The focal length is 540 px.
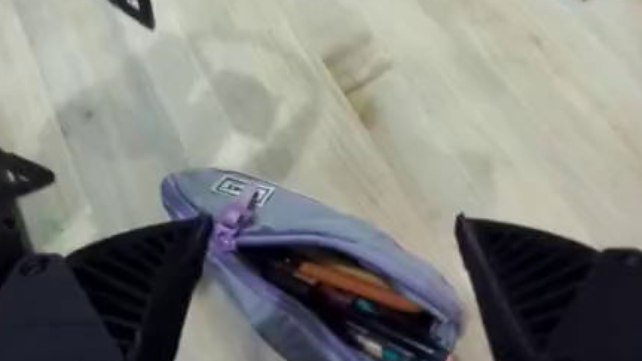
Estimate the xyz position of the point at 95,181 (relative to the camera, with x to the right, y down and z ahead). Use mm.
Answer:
(-191, 1, 464)

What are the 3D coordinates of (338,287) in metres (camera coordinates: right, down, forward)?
(0.010, 0.060, 0.307)

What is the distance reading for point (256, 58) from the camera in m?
0.465

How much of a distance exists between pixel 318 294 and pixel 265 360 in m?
0.109

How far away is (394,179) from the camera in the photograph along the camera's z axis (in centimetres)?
40.7

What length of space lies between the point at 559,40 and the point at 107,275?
38.1cm

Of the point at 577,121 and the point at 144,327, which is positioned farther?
the point at 577,121

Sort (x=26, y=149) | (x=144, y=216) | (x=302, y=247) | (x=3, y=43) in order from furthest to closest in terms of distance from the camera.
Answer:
(x=3, y=43)
(x=26, y=149)
(x=144, y=216)
(x=302, y=247)

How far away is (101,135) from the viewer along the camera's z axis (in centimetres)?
47.5

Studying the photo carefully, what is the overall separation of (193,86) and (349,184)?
16.6 cm

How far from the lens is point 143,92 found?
479 mm

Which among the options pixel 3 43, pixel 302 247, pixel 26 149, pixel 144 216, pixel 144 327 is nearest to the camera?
pixel 144 327

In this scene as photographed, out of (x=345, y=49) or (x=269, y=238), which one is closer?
(x=269, y=238)

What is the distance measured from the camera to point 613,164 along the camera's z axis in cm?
37.6

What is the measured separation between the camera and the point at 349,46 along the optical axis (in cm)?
44.8

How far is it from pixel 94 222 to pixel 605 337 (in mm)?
420

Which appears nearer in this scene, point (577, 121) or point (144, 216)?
point (577, 121)

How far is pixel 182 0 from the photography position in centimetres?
49.9

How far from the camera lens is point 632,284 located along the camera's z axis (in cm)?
12.7

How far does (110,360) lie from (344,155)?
320mm

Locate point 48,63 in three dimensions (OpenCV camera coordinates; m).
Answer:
(-0.255, -0.110, 0.512)

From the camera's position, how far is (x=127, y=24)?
505 mm

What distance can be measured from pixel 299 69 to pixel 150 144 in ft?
0.463
